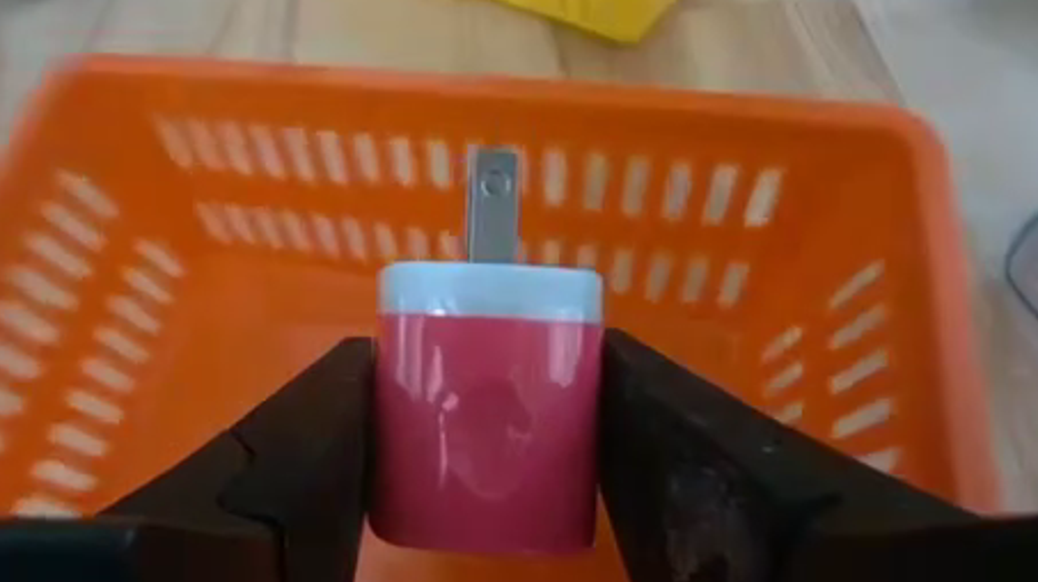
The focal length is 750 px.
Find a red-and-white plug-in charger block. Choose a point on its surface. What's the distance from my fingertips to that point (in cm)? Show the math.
Where the fingertips would meet: pixel (486, 363), depth: about 11.0 cm
Red-and-white plug-in charger block: pixel (486, 397), depth: about 8.6 cm
Ahead = object depth - fingertip depth = 8.6 - 11.0 = -2.4 cm
Right of the fingertips: about -0.2 cm
Down from the fingertips: about 0.0 cm
Total distance = sqrt(ahead^2 + right^2 + down^2) = sqrt((-2.4)^2 + (-0.2)^2 + 0.0^2) = 2.4 cm
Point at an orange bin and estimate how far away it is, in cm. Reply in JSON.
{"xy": [115, 294], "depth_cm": 15.4}
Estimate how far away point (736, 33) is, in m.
0.199
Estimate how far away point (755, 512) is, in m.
0.062
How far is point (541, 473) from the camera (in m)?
0.086
